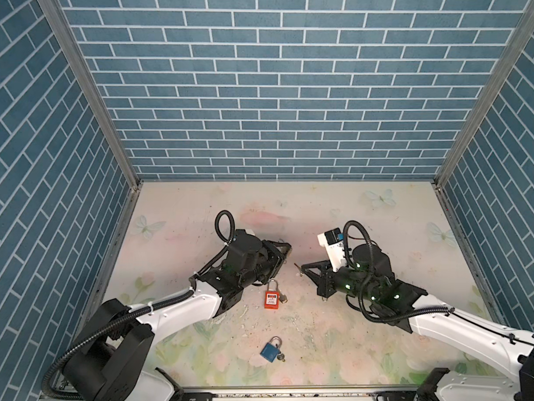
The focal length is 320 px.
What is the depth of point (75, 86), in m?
0.925
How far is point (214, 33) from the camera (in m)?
0.857
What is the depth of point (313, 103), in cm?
101.6
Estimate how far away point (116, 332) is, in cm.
49.0
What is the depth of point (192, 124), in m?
1.083
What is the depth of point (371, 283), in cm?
62.7
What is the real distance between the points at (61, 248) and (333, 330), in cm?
75.5
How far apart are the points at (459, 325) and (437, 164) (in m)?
0.857
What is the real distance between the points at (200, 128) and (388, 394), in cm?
94.3
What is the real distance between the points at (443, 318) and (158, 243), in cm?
85.5
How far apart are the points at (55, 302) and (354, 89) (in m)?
1.018
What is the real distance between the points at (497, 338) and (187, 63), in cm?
95.0
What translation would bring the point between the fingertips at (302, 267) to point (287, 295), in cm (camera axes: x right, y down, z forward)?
-3.3, 10.6, 14.1
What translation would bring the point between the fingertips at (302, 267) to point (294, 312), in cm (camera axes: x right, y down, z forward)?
-1.2, 14.7, 10.8
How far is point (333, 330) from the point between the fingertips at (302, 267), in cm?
22.1
